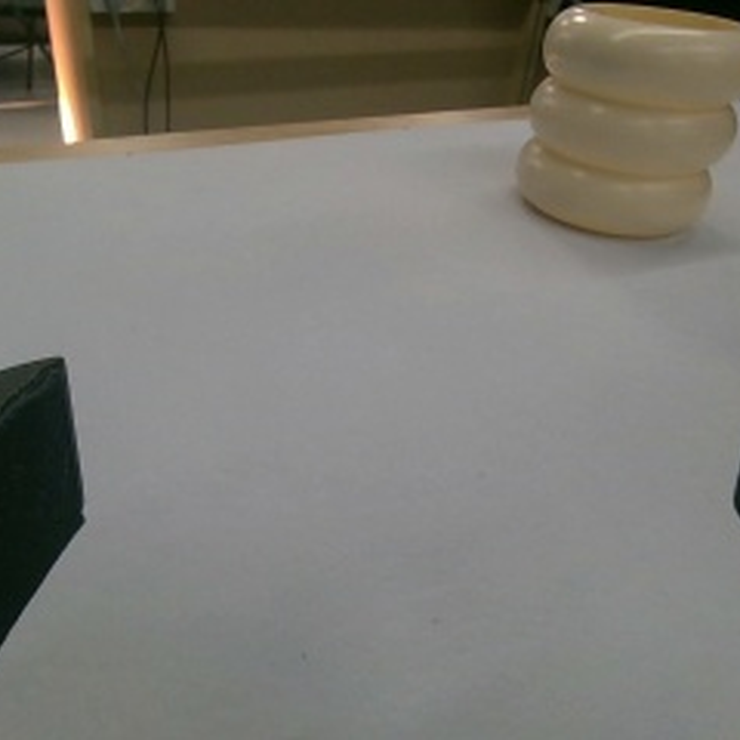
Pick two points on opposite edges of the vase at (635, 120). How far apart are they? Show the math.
Actual span ≈ 10.2 cm
Edge pixels: (531, 97), (733, 142)
Span in the image = √((733 − 531)² + (142 − 97)²) = 207 px
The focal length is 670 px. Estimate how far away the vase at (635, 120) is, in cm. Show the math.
Depth = focal length × actual span / span in the image = 670 × 10.2 / 207 = 33.0 cm
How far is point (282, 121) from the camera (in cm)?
165.4
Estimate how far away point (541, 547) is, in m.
0.180
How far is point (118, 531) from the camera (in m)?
0.174
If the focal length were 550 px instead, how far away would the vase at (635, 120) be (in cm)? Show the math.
Depth = focal length × actual span / span in the image = 550 × 10.2 / 207 = 27.1 cm
